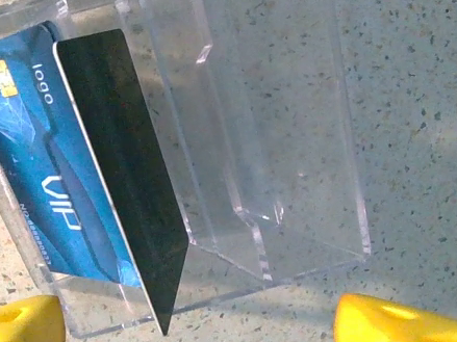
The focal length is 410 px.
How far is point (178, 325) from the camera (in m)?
0.196
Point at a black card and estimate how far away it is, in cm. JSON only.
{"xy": [95, 61], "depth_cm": 11.1}
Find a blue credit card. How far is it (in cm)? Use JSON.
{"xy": [15, 82], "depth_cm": 12.1}
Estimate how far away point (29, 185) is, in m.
0.140
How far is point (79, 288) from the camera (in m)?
0.179
